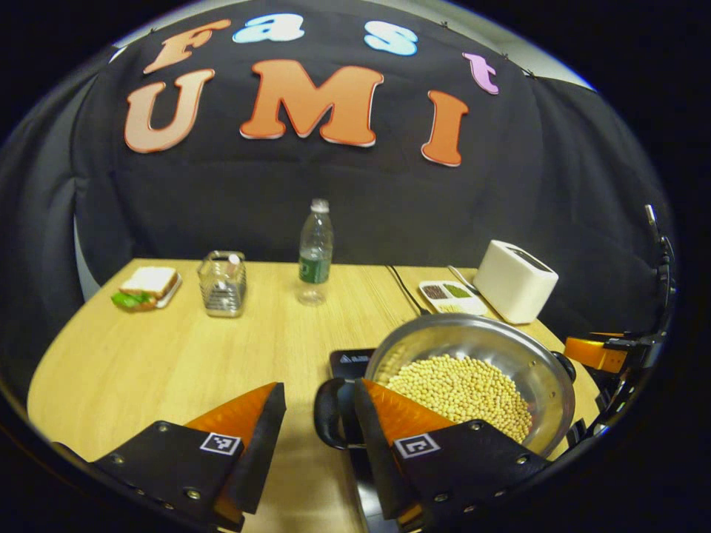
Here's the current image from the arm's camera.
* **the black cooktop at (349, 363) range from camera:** 11.1 in
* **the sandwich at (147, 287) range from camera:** 13.2 in
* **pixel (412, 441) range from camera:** 2.7 in
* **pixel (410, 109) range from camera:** 21.7 in
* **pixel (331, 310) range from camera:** 18.4 in
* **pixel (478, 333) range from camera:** 11.1 in
